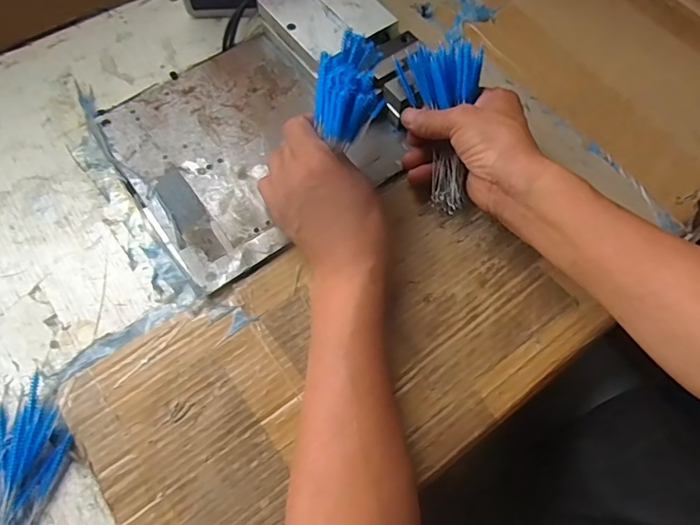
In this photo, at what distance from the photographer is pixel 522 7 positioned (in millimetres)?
550

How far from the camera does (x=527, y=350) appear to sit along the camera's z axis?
0.390 metres

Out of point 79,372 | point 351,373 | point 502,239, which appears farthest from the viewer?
point 502,239

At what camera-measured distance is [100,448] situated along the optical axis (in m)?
0.355

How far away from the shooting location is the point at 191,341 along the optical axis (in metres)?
0.388

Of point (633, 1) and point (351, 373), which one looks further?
point (633, 1)

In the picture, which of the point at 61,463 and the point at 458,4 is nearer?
the point at 61,463

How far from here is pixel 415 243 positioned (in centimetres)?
42.7

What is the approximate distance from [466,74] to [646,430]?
342mm

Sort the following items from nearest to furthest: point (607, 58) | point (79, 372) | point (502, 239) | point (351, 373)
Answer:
point (351, 373) → point (79, 372) → point (502, 239) → point (607, 58)

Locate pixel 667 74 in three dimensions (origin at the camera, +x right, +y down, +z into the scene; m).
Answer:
(0.332, -0.198, 0.509)

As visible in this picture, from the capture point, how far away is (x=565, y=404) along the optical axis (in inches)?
17.52

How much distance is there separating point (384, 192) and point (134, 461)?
294 millimetres

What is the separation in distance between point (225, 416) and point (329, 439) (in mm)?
102

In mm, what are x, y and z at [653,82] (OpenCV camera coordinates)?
(313, -186, 502)

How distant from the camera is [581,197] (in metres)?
0.338

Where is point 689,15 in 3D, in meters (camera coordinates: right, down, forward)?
(0.392, -0.287, 0.561)

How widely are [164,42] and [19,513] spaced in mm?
462

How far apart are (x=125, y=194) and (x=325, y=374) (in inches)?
10.52

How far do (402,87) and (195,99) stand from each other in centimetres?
20.9

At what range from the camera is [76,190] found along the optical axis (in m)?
0.455

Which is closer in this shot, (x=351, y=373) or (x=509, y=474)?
(x=351, y=373)

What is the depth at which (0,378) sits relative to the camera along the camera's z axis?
0.381m
